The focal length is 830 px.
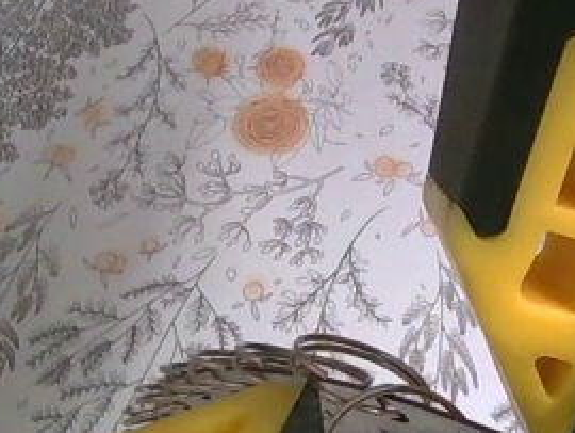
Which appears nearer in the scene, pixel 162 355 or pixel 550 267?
pixel 550 267

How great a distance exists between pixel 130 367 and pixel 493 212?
312 millimetres

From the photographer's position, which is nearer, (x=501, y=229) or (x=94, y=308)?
(x=501, y=229)

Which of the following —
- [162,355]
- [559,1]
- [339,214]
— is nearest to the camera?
[559,1]

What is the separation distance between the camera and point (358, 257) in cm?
40.6

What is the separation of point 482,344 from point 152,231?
0.17 m

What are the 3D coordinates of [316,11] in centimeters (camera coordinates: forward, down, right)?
(49.3, -12.2, 1.7)

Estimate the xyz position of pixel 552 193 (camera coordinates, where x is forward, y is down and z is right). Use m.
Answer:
(0.088, -0.002, 0.029)

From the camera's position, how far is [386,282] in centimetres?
39.8

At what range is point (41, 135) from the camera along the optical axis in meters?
0.45

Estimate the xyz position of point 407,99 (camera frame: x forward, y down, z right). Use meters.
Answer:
(0.456, -0.065, 0.067)

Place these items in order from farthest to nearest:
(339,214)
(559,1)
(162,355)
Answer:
(339,214) → (162,355) → (559,1)

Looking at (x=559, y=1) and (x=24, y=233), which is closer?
(x=559, y=1)

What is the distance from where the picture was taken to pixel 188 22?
19.31 inches

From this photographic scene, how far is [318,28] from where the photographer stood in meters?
0.49

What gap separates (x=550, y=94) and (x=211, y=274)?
1.080ft

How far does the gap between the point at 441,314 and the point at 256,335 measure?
0.08 m

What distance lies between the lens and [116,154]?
0.44m

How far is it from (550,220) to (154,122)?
0.38 metres

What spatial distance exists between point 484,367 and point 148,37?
263 mm

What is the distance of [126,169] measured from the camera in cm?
43.7

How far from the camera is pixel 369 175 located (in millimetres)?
430

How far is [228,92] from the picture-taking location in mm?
461
